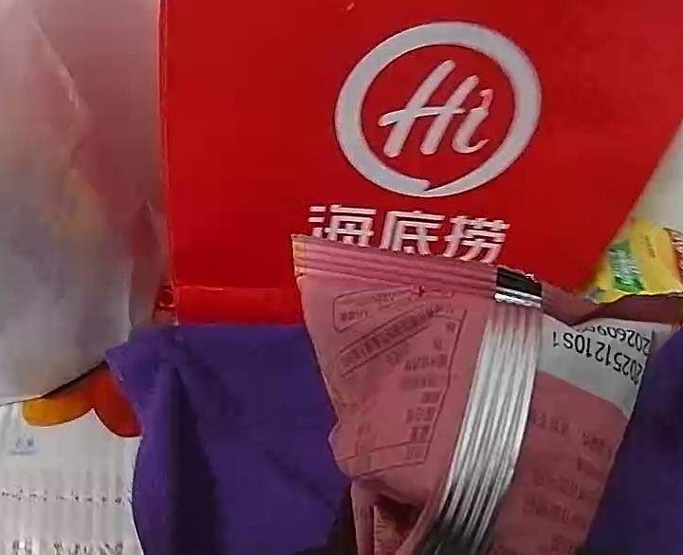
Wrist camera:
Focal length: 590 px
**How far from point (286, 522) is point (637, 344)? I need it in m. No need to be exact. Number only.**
0.20

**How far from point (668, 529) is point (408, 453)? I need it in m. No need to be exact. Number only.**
0.27

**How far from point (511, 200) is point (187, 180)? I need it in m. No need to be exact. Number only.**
0.15

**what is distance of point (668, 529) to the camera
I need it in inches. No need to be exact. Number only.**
10

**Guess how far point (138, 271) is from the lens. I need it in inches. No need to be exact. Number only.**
12

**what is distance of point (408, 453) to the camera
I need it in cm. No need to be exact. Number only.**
8

